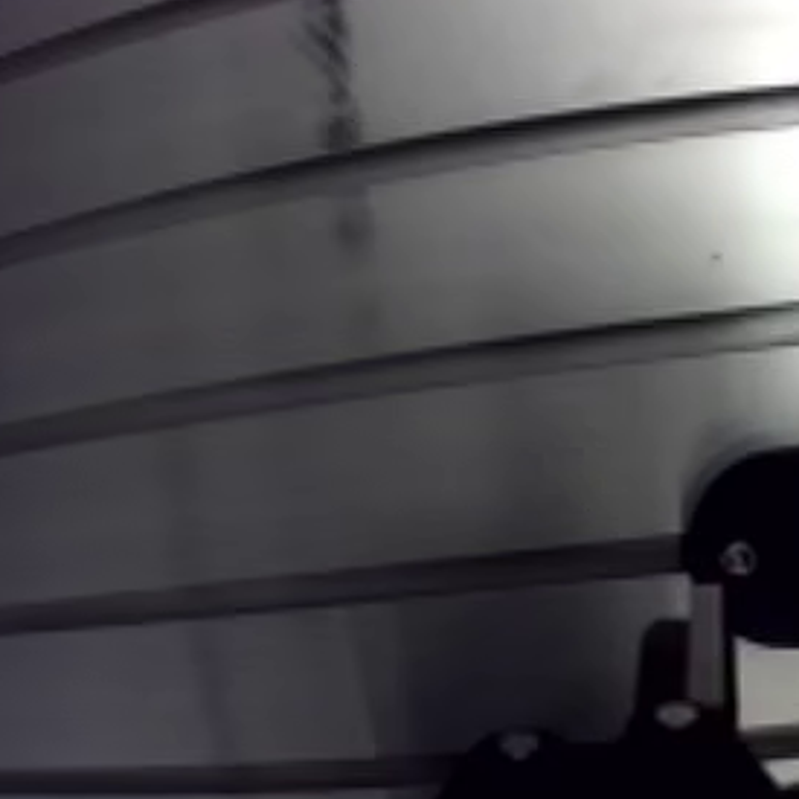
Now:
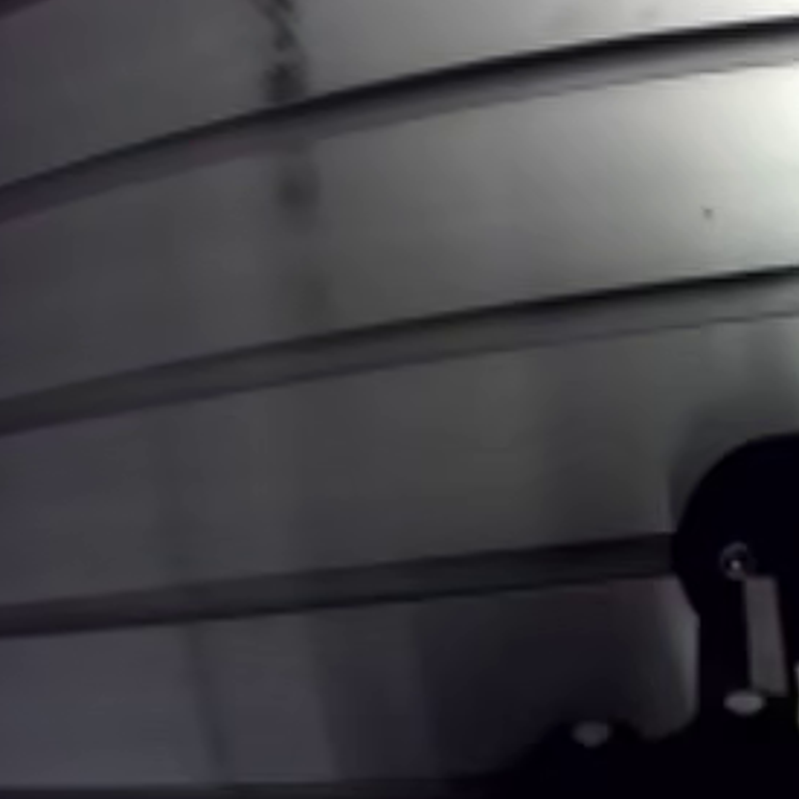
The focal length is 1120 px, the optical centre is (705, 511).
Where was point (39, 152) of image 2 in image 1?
[105, 187]
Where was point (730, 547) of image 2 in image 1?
[733, 546]
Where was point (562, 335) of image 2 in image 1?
[586, 362]
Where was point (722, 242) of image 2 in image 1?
[728, 282]
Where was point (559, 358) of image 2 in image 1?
[584, 382]
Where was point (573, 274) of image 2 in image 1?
[597, 309]
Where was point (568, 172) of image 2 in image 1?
[593, 219]
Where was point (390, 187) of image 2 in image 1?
[434, 229]
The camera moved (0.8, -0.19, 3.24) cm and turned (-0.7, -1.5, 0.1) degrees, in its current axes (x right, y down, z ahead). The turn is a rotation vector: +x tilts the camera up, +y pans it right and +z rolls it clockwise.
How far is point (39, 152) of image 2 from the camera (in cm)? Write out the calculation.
In image 1: (105, 187)
Lens distortion: too large to triangulate
Depth ≈ 21.3 cm
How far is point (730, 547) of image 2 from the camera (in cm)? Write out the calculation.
In image 1: (733, 546)
Lens distortion: small
Without the rotation = (733, 546) rotated by (0.7, 1.5, -0.1) degrees = (762, 532)
Parallax in x = 762 - 730 = 32 px
Pixels from centre = 762 - 705 = 57 px
Depth = (focal length × move right - pixels from centre × move ahead) / parallax = (1120 × 0.8 - 57 × 3.24) / 32 = (896 - 184.68) / 32 = 711.32 / 32 = 22.2 cm
